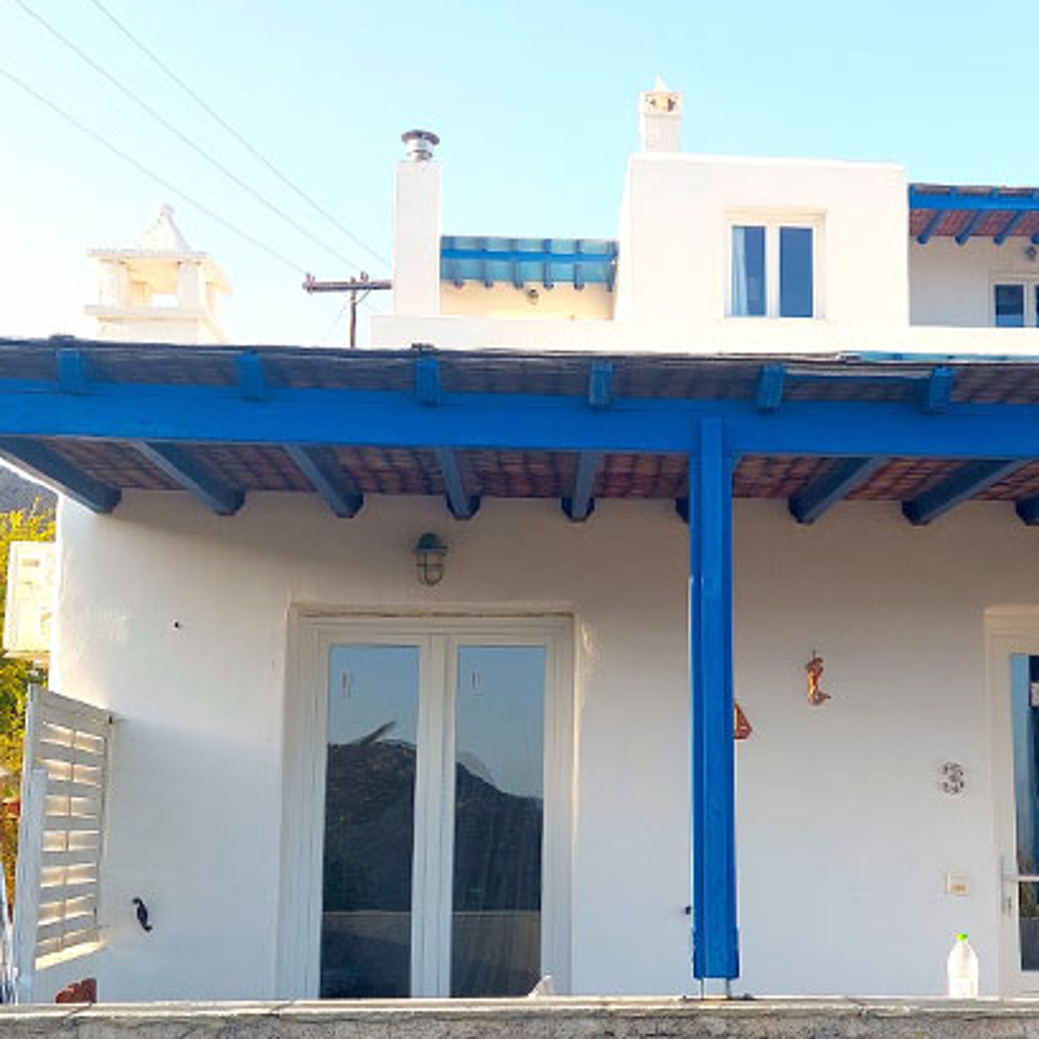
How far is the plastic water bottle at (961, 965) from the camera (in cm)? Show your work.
Edge pixels: (963, 932), (963, 999)
Actual size ≈ 25.7 cm
Apparent size = 999 - 932 = 67 px
Focal length ≈ 1670 px
Depth = focal length × actual size / apparent size = 1670 × 25.7 / 67 = 640.6 cm
